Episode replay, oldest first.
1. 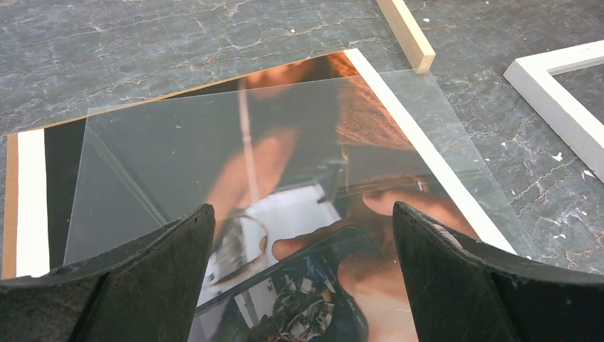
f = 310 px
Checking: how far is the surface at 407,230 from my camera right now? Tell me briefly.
About 12.9 cm from the camera.
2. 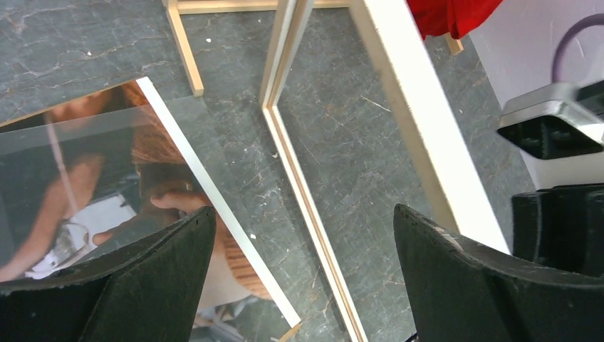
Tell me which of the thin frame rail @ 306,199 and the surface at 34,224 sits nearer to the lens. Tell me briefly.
Should be the surface at 34,224.
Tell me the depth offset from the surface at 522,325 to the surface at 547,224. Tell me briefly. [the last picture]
The surface at 547,224 is 11.5 cm farther back.
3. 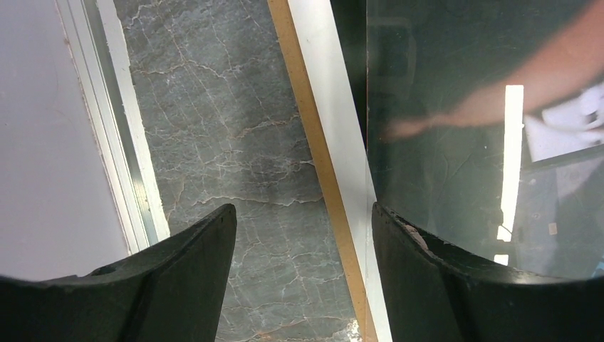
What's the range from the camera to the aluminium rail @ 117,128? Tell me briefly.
The aluminium rail @ 117,128 sits about 18.9 cm away.
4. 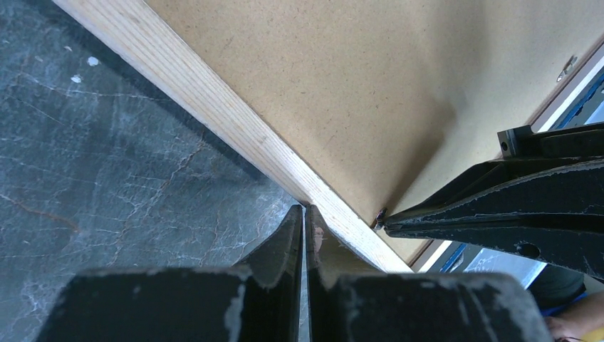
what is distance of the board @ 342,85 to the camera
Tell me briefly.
It's roughly 14.0 cm from the lens.
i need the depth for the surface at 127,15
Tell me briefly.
The surface at 127,15 sits about 8.1 cm away.
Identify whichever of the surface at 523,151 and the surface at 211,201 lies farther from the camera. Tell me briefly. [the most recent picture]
The surface at 523,151, it's more distant.
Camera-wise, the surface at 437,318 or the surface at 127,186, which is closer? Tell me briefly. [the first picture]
The surface at 437,318 sits closer.
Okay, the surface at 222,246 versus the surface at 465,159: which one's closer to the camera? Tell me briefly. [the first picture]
The surface at 222,246, by the look of it.
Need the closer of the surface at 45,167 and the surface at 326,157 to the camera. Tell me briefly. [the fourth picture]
That would be the surface at 45,167.
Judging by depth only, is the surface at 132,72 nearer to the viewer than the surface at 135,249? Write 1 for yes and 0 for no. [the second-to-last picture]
1
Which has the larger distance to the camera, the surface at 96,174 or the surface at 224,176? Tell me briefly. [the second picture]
The surface at 224,176 is the farther one.
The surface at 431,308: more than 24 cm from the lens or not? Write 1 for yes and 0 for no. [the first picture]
0
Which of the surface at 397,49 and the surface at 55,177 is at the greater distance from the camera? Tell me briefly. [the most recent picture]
The surface at 397,49 lies farther out.
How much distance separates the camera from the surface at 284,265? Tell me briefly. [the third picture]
The camera is 17.7 cm from the surface at 284,265.
